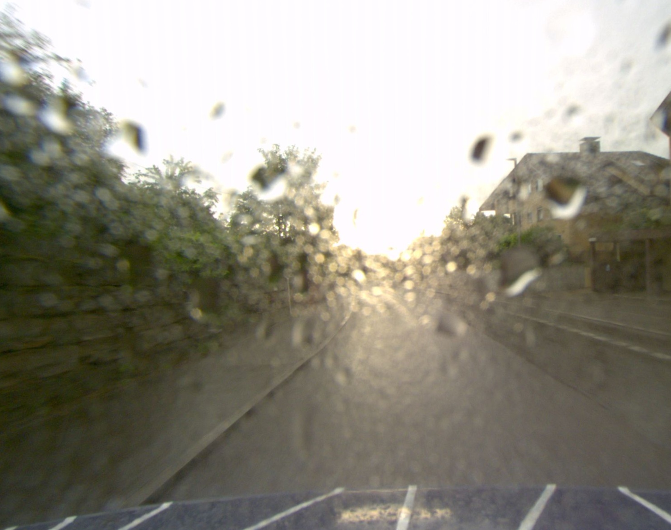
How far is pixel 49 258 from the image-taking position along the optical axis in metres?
6.55

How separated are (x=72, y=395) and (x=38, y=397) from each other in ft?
1.79

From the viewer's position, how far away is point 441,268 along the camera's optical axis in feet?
174

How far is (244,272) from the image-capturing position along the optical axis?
16755 mm

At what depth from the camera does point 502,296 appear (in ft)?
76.2

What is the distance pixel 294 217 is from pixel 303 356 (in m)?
24.0

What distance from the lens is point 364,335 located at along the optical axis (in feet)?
39.0

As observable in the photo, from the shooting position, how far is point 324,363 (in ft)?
27.7

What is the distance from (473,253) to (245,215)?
61.1 feet

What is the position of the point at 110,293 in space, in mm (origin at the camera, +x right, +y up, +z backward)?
(-3437, -474, -7354)

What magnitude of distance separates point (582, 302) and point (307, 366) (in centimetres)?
1416

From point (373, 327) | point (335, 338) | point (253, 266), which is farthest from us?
point (253, 266)

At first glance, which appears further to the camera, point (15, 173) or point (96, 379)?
point (96, 379)

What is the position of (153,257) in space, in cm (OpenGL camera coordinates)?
(-341, 12, -888)

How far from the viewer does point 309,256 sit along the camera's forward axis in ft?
97.0

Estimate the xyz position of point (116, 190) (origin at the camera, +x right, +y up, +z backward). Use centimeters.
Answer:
(-393, 137, -869)

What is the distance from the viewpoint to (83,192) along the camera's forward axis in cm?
778

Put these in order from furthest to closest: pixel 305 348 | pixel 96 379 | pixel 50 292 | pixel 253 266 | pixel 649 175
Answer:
pixel 649 175 → pixel 253 266 → pixel 305 348 → pixel 96 379 → pixel 50 292

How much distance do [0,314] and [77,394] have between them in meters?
1.28

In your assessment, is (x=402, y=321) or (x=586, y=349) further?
(x=402, y=321)

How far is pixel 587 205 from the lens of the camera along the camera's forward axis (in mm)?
29116

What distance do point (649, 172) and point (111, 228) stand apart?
111 feet

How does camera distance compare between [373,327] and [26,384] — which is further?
[373,327]
